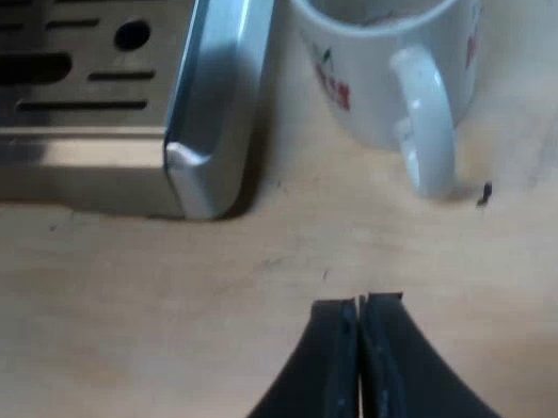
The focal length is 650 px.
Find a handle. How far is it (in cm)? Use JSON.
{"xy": [425, 132], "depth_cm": 25.4}
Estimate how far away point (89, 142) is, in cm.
30.0
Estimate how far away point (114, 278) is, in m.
0.331
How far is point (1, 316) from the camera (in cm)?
33.1
